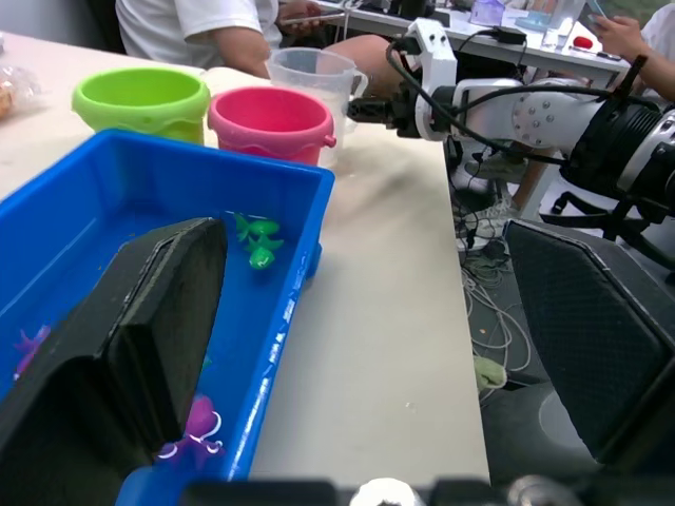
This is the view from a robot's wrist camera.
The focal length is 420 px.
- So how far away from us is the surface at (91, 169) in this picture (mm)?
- about 312 millimetres
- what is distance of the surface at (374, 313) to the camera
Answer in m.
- about 0.331 metres
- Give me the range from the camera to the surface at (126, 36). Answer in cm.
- about 92.0 centimetres
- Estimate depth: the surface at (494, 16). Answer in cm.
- about 106.7 centimetres
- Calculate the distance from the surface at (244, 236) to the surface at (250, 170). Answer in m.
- about 0.056 metres
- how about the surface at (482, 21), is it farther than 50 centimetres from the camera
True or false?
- true
